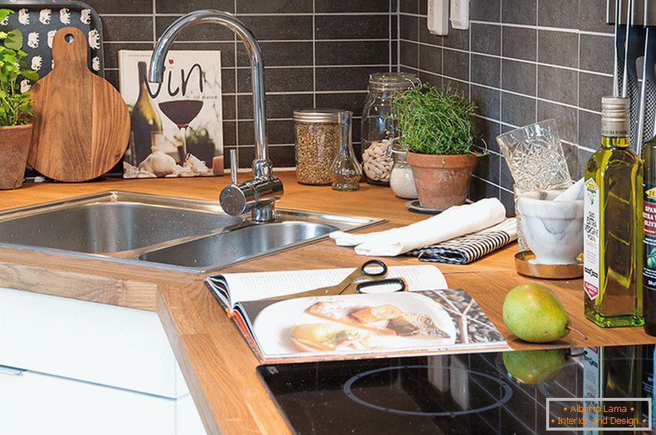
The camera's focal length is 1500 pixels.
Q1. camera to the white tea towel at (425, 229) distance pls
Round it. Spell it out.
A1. Two hundred thirty-nine centimetres.

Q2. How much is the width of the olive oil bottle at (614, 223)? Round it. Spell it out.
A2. Seven centimetres.

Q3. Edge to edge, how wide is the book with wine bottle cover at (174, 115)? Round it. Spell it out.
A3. Nineteen centimetres.

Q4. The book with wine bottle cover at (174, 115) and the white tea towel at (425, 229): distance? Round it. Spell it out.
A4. Ninety-one centimetres.

